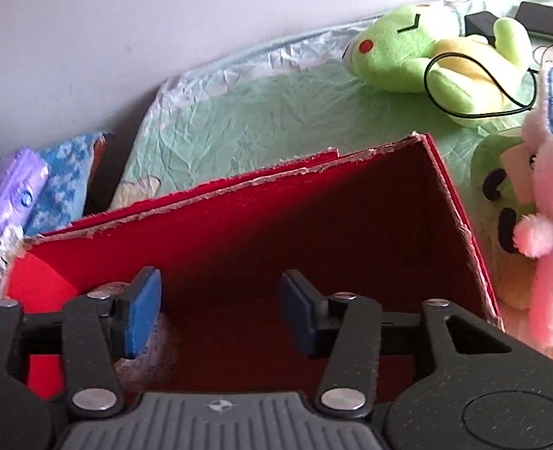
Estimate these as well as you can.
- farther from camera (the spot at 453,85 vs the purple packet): The purple packet.
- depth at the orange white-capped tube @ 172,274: Not found.
